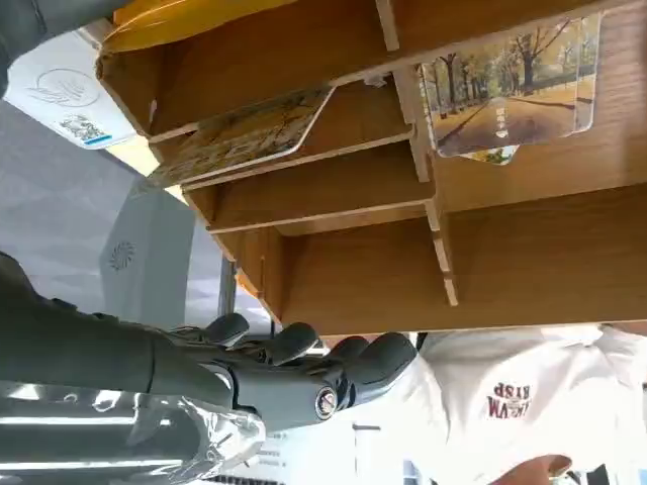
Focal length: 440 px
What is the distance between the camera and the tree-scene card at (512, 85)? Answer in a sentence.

The camera is separated from the tree-scene card at (512, 85) by 180 millimetres.

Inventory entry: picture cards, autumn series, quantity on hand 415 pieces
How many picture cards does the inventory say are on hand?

The inventory lists 415 pieces on hand.

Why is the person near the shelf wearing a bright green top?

The person's top is actually white, with dark red lettering on it.

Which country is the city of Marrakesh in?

Marrakesh is in Morocco.

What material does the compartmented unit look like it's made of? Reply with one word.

Wood

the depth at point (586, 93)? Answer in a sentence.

Point (586, 93) appears at a camera distance of 180 millimetres.

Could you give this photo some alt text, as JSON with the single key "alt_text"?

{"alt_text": "Dark robot fingers beside a brown compartmented shelf holding cards with autumn tree pictures, with a person in a white top nearby."}

